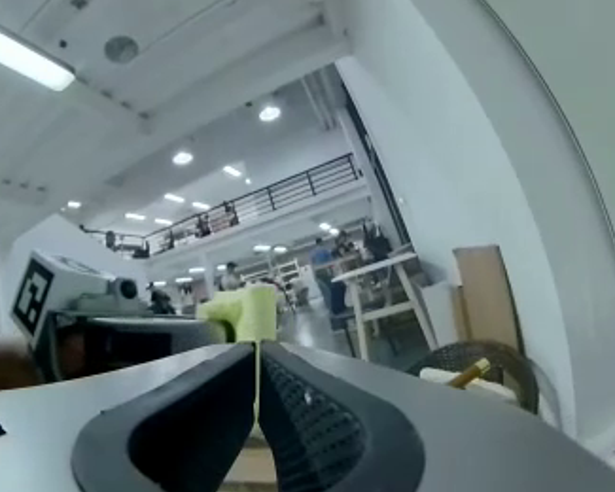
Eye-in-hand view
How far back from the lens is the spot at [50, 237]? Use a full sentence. The spot at [50, 237] lies at roughly 141.5 inches from the camera.
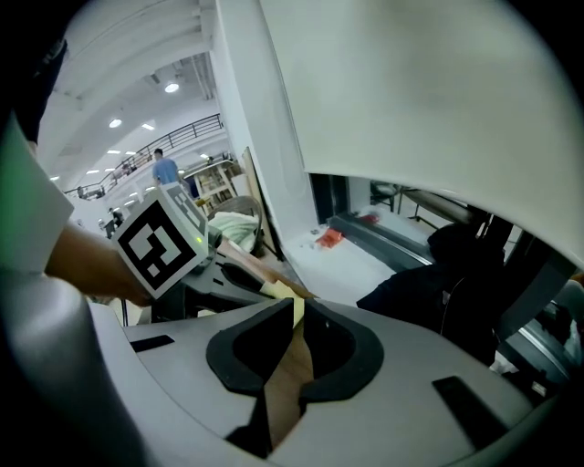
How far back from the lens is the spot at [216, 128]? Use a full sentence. The spot at [216, 128] lies at roughly 168.4 inches from the camera.
